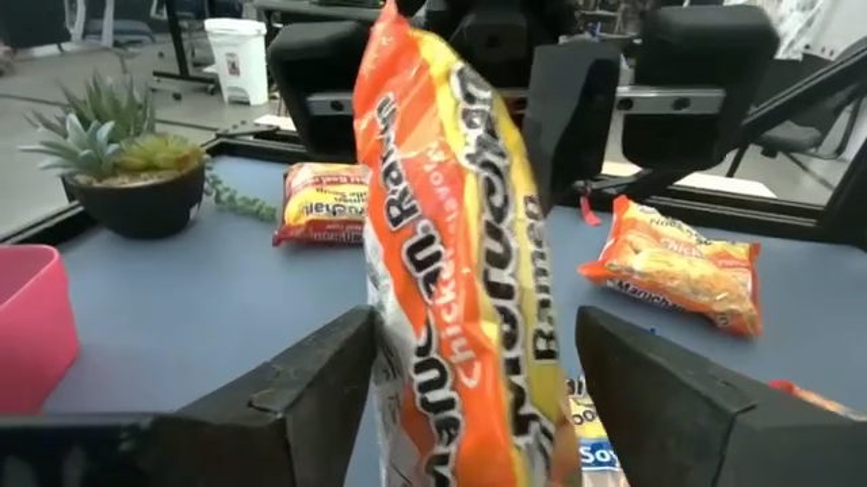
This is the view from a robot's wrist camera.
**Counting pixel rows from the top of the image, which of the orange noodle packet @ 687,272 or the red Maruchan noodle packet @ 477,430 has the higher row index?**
the red Maruchan noodle packet

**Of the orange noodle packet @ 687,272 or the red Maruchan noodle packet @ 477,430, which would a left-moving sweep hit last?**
the red Maruchan noodle packet

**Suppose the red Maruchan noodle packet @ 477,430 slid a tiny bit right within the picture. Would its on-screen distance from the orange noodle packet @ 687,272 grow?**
no

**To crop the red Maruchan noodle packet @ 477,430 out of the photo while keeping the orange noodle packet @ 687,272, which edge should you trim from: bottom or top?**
bottom

